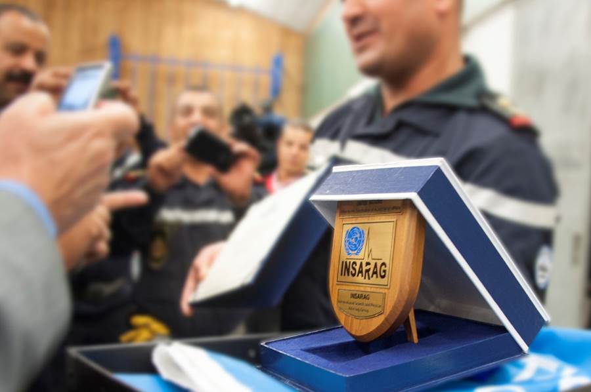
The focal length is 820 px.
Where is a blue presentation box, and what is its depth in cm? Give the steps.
Position in the image: (280, 257)
Opposite edges: (240, 307), (343, 160)
Size in the image = sqrt((343 - 240)**2 + (307 - 160)**2) = 179 px
Physical size ~ 22.9 cm
Distance from the camera = focal length * physical size / size in the image = 820 * 22.9 / 179 = 104.9 cm
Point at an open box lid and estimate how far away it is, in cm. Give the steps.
Position in the image: (448, 242)
Opposite edges: (339, 166), (538, 329)
Size in the image = sqrt((538 - 339)**2 + (329 - 166)**2) = 257 px
Physical size ~ 22.6 cm
Distance from the camera = focal length * physical size / size in the image = 820 * 22.6 / 257 = 72.1 cm
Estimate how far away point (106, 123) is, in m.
1.161
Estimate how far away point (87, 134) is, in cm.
112.4
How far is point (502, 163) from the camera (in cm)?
131.5
